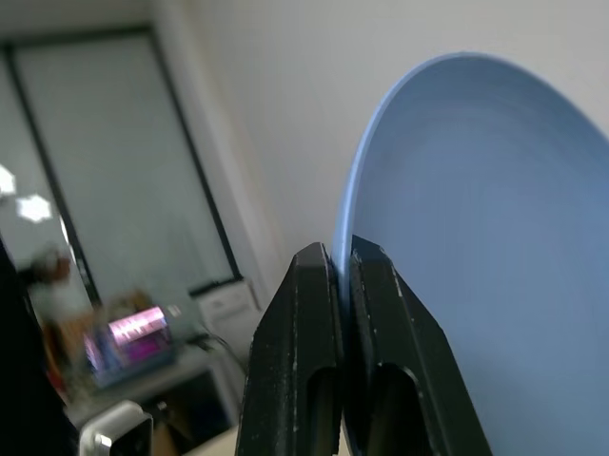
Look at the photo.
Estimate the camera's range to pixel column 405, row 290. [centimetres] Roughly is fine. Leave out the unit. 7
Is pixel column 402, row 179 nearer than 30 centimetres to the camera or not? yes
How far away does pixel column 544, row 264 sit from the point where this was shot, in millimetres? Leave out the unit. 154
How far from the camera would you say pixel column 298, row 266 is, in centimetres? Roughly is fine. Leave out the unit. 8
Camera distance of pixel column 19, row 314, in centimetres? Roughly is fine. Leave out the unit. 91
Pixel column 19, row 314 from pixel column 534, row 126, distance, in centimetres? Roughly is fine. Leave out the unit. 112
